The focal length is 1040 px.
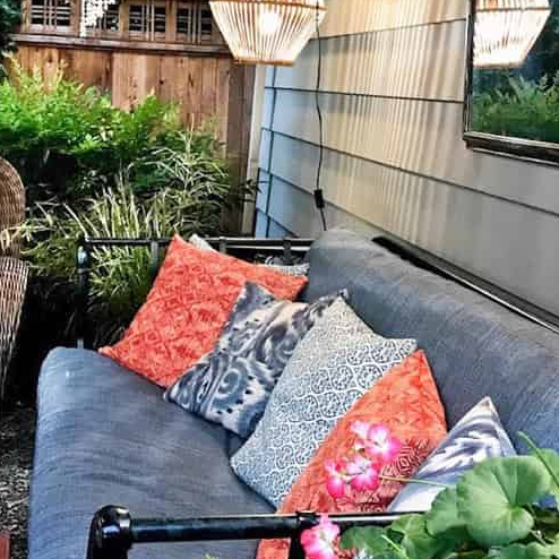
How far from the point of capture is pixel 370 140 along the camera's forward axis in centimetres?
306

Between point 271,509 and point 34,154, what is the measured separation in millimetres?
2535

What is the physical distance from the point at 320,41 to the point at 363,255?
57.8 inches

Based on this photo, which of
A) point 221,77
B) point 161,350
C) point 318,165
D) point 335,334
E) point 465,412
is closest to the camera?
point 465,412

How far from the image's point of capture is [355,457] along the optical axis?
0.99 m

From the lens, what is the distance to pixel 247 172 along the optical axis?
481 cm

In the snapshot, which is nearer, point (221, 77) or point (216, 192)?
point (216, 192)

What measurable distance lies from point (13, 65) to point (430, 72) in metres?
3.61

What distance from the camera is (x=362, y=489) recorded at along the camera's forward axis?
0.96 metres

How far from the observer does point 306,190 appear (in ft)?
12.6

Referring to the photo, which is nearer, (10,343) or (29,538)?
(29,538)

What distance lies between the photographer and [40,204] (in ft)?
13.0

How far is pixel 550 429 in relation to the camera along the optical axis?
143cm

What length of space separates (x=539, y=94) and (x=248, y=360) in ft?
2.76

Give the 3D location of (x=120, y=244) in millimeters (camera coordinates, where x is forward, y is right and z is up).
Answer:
(3117, -478, 104)

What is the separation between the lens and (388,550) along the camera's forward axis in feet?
2.85

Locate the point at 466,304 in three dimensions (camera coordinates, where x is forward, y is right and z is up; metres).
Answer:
(1.90, 0.34, -0.05)

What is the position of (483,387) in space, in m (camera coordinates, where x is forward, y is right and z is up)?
(1.63, 0.32, -0.17)

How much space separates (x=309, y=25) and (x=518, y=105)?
110 centimetres

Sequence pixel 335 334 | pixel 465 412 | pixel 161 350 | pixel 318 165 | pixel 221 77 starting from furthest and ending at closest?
pixel 221 77
pixel 318 165
pixel 161 350
pixel 335 334
pixel 465 412

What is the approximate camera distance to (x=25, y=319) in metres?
3.81

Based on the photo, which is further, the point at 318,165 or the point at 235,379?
the point at 318,165

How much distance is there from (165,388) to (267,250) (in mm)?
1087
